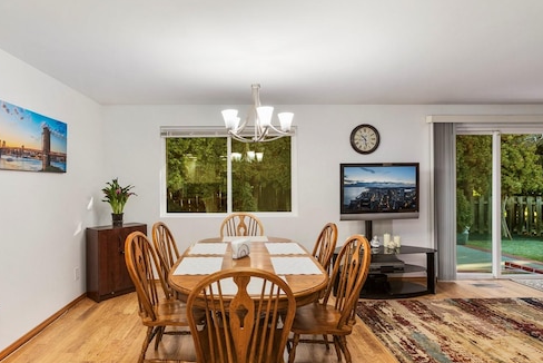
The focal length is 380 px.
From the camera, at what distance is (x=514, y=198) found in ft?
17.7

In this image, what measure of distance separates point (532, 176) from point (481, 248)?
3.87ft

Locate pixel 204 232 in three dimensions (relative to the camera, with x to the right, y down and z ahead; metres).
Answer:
(-0.87, 0.65, 4.85)

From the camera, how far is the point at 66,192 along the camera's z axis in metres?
3.71

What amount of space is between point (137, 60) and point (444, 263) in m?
4.39

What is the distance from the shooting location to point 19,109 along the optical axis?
2.90m

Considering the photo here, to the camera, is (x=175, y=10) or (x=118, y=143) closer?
(x=175, y=10)

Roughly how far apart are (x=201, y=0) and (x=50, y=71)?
2.00 metres

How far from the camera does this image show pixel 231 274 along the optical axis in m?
1.66

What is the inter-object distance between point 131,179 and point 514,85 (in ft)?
14.4

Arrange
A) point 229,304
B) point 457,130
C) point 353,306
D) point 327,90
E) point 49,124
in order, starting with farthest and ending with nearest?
1. point 457,130
2. point 327,90
3. point 49,124
4. point 353,306
5. point 229,304

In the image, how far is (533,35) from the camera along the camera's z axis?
2.74m

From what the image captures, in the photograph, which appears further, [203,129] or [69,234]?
[203,129]

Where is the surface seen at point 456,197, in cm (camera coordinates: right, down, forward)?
(242, 21, 528)

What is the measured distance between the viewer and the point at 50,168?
337 centimetres

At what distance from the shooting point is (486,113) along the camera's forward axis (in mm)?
5179

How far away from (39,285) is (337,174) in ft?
11.6

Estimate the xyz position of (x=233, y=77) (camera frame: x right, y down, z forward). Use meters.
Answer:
(-0.36, -0.97, 3.56)

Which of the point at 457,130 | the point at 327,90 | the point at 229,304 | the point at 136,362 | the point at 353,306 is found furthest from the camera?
the point at 457,130

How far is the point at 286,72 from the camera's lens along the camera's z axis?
3.46m

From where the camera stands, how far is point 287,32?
2523mm

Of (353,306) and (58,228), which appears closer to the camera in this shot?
(353,306)

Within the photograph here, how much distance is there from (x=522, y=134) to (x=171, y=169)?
15.3 ft
